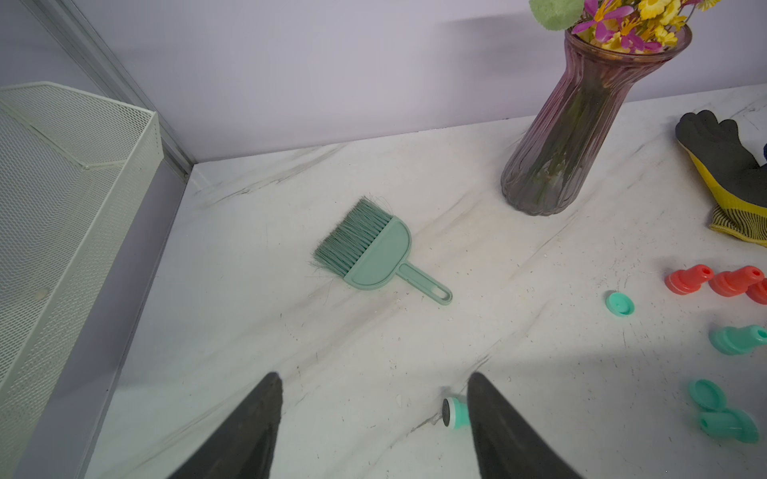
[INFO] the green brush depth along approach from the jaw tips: 27.4 cm
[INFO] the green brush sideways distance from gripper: 2.0 cm left
